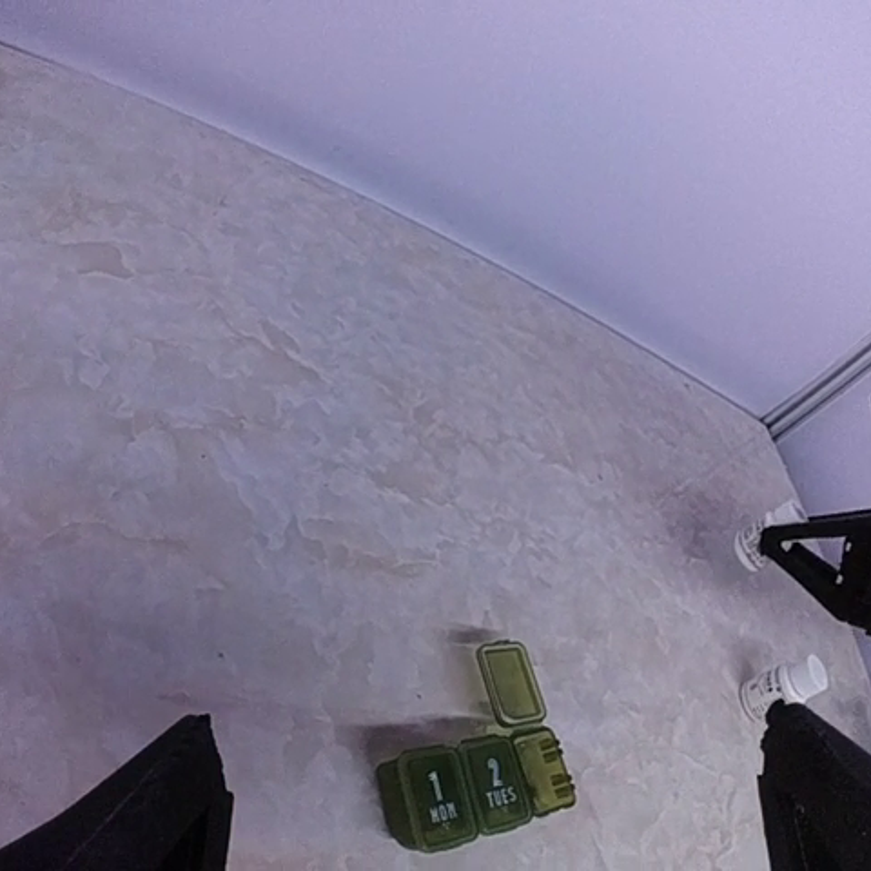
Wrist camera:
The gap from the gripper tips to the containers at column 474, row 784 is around 160 mm.
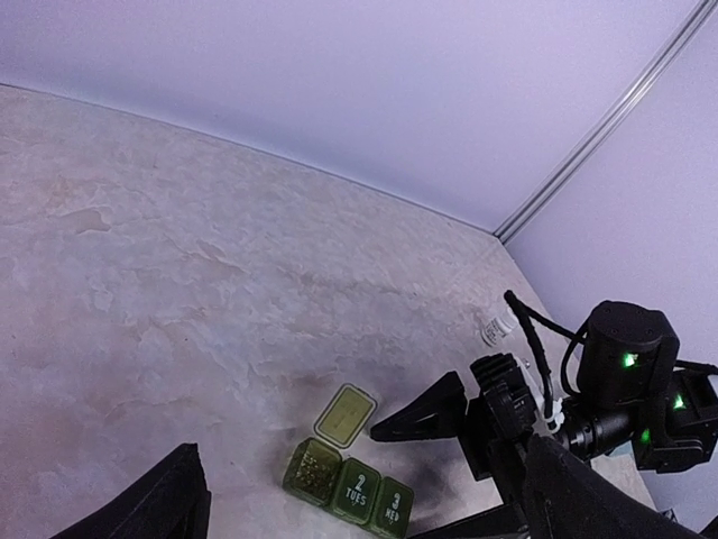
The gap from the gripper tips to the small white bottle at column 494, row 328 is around 435 mm.
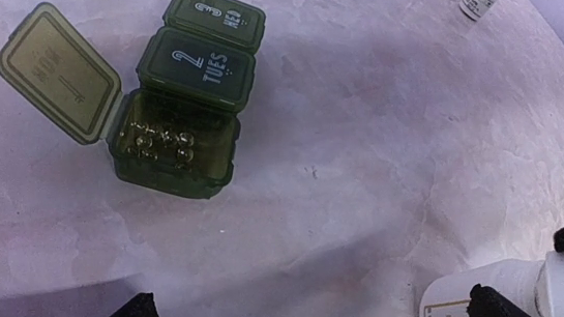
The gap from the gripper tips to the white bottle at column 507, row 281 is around 62 mm.
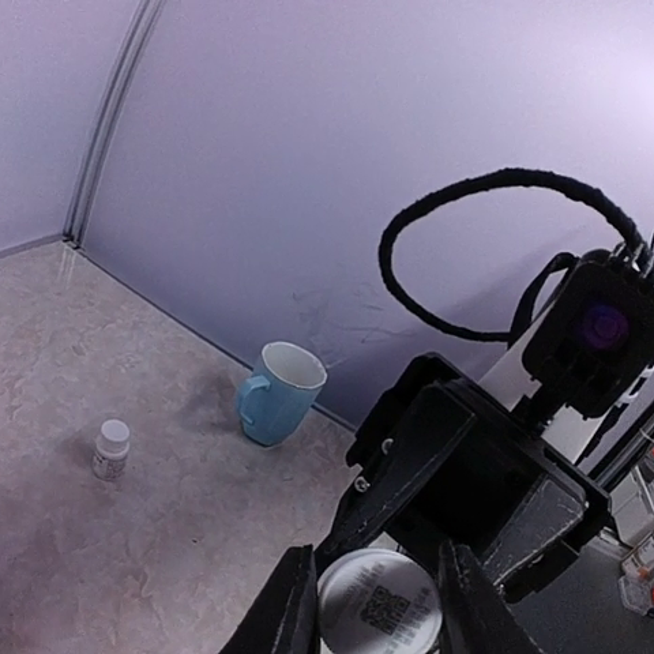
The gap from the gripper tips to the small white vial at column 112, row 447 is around 394 mm.
